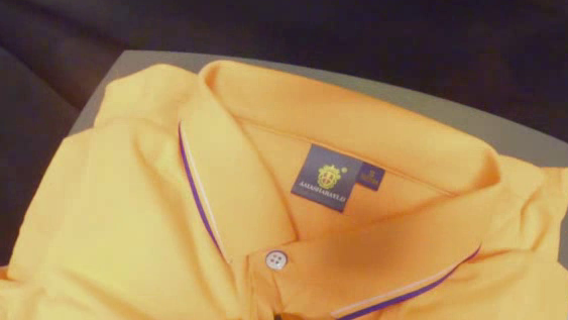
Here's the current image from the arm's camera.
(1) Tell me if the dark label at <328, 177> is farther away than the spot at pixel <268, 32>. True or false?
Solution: False
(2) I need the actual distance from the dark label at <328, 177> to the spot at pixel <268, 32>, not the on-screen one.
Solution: The direct distance between the dark label at <328, 177> and the spot at pixel <268, 32> works out to 29.0 centimeters.
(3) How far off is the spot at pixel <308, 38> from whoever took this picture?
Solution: The camera sees the spot at pixel <308, 38> at a depth of 40.6 centimeters.
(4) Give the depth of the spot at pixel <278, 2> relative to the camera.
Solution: From where the picture was taken, the spot at pixel <278, 2> is about 35.1 centimeters away.
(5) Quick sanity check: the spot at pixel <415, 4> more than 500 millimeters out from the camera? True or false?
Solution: False
